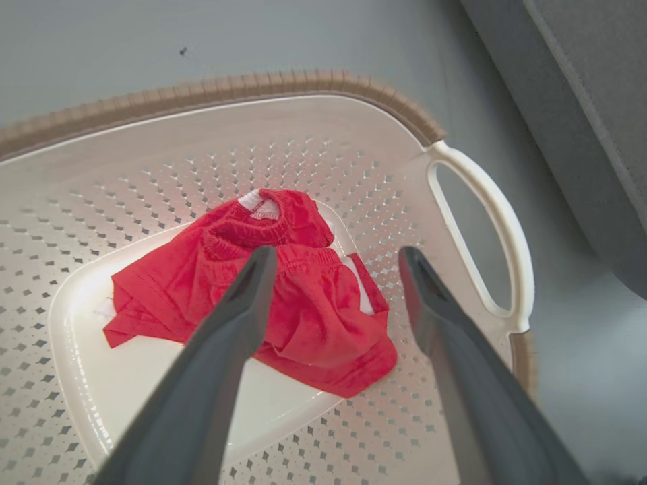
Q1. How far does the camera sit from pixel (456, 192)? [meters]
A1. around 0.354m

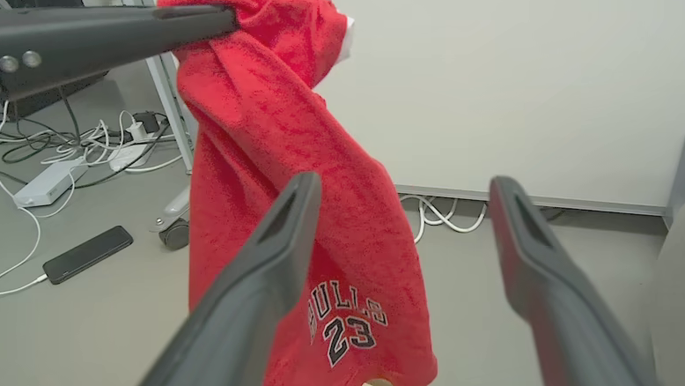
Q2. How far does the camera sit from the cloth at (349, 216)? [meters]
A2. around 0.163m

